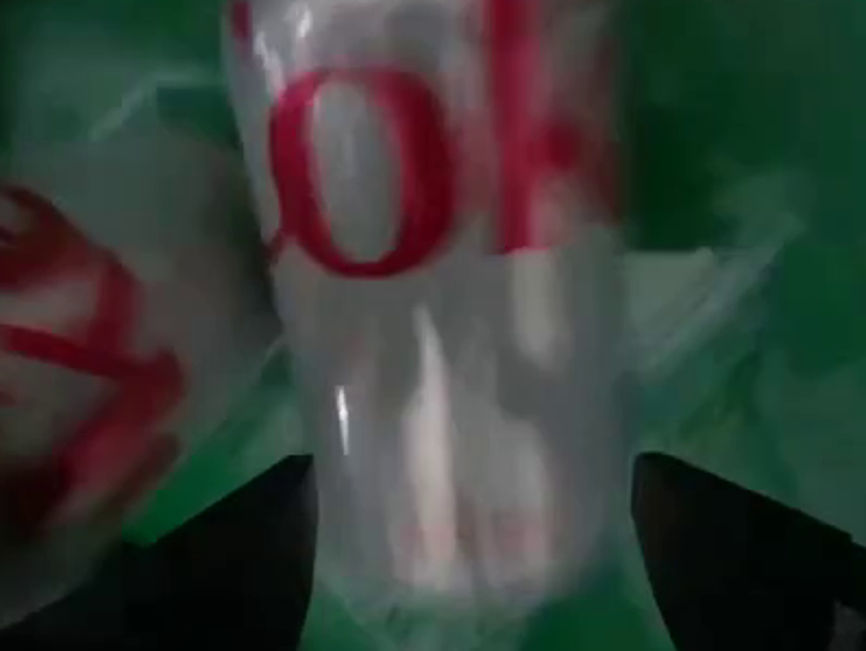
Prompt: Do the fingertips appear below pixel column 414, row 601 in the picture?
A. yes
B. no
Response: B

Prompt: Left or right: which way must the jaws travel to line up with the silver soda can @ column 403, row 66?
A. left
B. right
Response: A

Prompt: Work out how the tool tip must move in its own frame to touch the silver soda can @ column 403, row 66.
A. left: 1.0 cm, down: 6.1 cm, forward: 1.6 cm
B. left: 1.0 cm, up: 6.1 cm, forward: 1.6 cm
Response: B

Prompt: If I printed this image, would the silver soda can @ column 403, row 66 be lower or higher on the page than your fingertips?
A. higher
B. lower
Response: A

